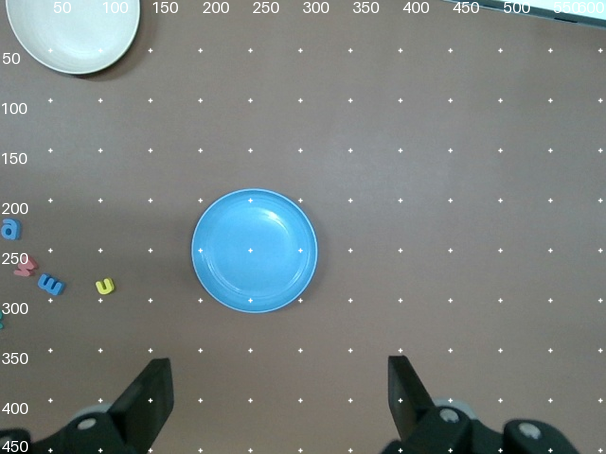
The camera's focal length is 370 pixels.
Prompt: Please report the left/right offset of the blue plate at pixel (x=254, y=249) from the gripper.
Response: Should be 6.7 cm left.

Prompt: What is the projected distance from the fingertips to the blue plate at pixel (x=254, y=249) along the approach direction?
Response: It's 43.1 cm.

